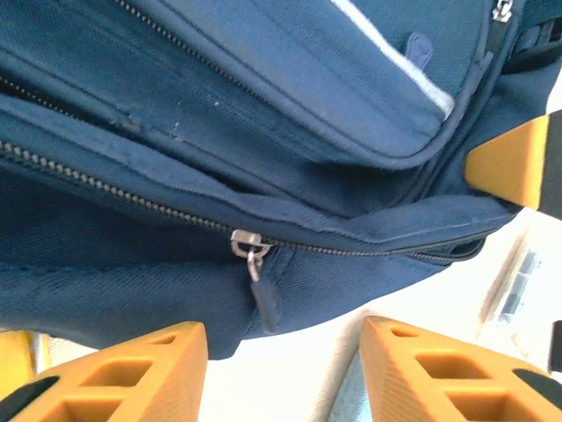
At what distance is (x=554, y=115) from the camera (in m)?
0.11

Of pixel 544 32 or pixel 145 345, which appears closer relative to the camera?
pixel 145 345

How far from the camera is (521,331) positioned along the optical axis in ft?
0.78

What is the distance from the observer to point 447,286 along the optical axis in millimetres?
235

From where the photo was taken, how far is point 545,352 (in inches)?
10.86

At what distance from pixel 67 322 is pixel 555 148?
0.15m

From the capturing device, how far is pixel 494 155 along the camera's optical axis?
0.12 metres

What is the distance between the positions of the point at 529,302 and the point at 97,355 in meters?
0.28

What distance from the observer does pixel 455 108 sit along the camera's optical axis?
0.14m

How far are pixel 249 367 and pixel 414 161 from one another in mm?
121

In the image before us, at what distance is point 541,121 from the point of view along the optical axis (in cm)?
11.0

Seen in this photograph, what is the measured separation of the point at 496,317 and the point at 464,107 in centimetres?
17.4

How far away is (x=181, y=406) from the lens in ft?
0.24

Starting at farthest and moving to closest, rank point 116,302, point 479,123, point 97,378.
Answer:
point 479,123 → point 116,302 → point 97,378

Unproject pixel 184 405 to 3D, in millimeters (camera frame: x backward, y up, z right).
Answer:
(-76, -44, -21)

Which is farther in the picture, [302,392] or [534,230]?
[534,230]

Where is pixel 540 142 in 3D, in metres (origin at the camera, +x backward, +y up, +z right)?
(-0.110, 0.022, 0.085)

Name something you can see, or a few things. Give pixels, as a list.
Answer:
- metal zip slider (248, 243)
